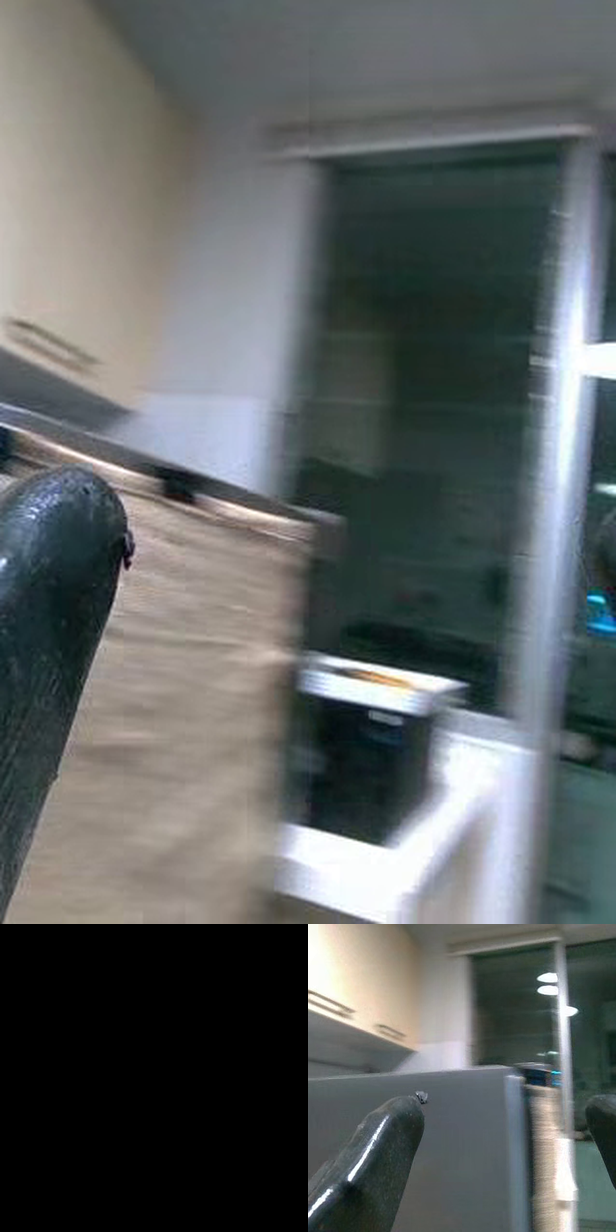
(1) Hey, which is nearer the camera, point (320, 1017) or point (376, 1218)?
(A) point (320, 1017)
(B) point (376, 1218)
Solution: B
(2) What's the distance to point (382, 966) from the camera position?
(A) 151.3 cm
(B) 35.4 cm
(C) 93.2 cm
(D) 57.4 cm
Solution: C
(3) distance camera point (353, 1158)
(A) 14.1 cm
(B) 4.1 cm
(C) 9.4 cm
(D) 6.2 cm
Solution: D
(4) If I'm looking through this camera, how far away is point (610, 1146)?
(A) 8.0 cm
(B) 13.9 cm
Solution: A
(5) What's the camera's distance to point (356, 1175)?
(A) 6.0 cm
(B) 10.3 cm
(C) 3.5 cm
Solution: A
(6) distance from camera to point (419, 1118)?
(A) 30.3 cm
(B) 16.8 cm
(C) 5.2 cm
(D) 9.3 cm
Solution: D
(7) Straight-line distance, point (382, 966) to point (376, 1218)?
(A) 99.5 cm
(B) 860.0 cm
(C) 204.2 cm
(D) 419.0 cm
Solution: A
